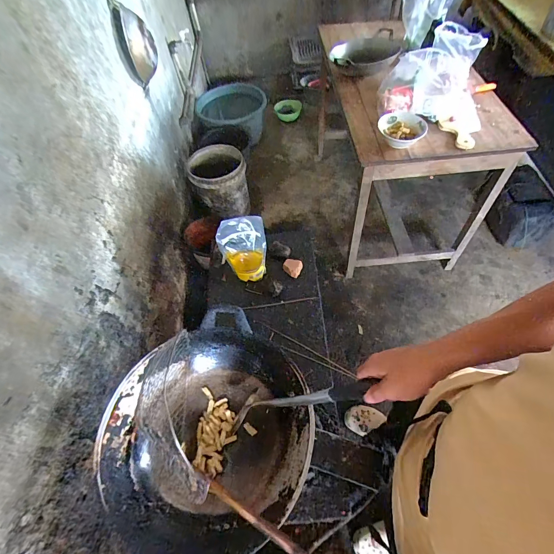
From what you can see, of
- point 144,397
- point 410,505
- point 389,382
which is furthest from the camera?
point 144,397

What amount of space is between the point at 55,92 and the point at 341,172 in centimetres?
172.2

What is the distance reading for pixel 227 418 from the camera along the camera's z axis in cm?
81.2

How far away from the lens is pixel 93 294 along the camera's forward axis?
0.956m

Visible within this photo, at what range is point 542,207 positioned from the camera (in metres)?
1.632

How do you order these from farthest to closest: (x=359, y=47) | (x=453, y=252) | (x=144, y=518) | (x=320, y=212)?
1. (x=320, y=212)
2. (x=453, y=252)
3. (x=359, y=47)
4. (x=144, y=518)

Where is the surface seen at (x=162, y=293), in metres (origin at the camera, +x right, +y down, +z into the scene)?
(-0.490, 0.070, 1.458)

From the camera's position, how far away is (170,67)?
195.7cm

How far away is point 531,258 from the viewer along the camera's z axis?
1.798 meters

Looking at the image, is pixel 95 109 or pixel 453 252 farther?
pixel 453 252

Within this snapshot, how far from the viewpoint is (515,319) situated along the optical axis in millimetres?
388

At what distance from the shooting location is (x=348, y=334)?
1.569 metres

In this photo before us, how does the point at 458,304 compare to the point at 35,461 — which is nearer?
the point at 35,461

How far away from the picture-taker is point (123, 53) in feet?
4.259

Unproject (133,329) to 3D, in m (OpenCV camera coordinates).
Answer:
(-0.489, 0.178, 1.163)

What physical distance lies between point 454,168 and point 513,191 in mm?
739

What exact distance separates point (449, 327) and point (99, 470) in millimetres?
1519

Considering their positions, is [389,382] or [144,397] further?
[144,397]

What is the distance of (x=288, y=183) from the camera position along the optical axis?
222.1 cm

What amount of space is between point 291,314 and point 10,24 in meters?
1.029

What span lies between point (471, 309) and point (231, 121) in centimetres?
207.9

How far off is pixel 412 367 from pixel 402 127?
0.951 meters

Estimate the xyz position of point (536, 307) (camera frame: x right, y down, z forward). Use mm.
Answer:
(312, 36, 380)
